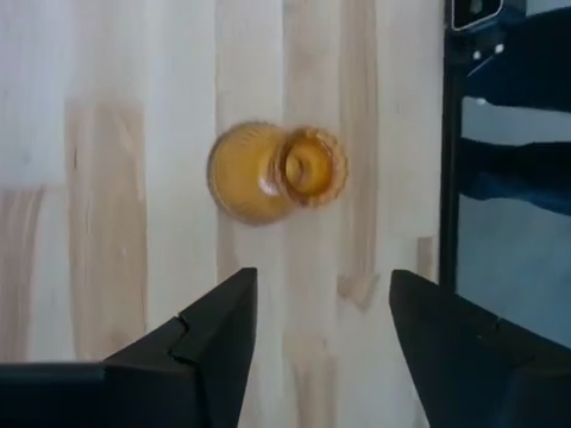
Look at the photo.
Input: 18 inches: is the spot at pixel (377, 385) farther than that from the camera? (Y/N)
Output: N
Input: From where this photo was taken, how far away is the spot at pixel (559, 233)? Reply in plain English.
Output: About 60.6 inches from the camera.
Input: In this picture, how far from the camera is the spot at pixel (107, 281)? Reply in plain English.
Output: Looks like 9.5 inches.
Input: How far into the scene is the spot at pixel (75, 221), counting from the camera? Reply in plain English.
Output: Close to 9.2 inches.
